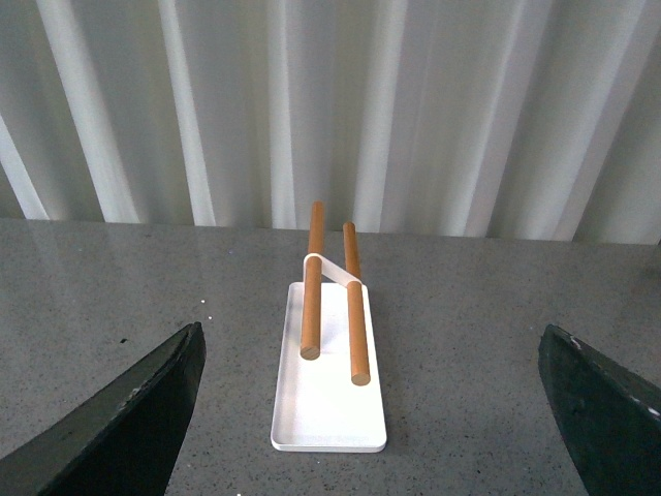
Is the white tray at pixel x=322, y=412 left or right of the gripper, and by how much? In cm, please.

1.6 left

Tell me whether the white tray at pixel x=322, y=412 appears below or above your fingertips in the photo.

below

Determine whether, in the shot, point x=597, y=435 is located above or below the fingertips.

below

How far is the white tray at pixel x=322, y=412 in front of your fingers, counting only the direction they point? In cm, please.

19.3

